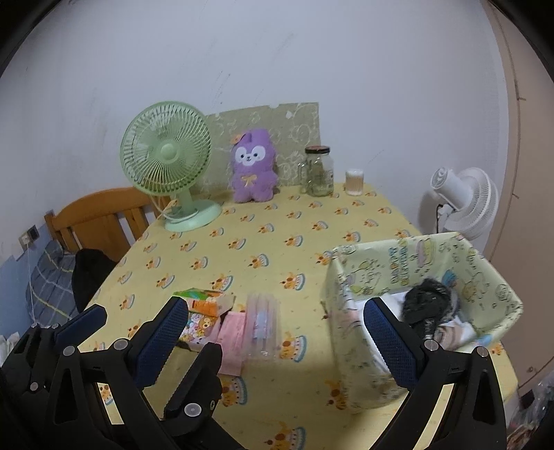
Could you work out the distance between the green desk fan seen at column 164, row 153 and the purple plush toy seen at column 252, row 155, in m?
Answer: 0.269 metres
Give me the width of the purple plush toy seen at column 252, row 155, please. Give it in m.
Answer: 0.117 metres
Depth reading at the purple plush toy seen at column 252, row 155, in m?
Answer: 0.579 metres
